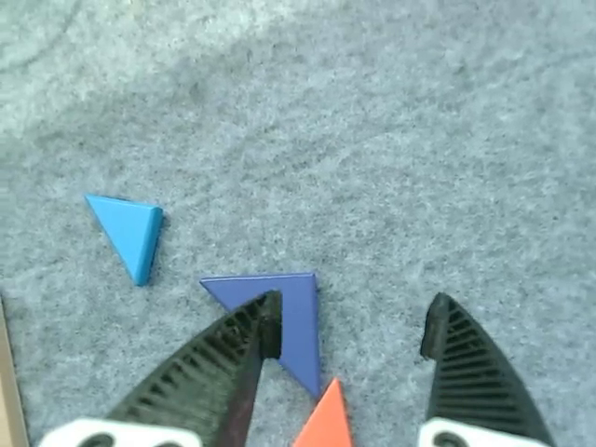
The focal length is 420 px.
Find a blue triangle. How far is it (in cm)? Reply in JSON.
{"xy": [130, 228], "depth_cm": 17.7}
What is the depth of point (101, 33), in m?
0.21
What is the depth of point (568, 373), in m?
0.16
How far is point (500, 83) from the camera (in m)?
0.18
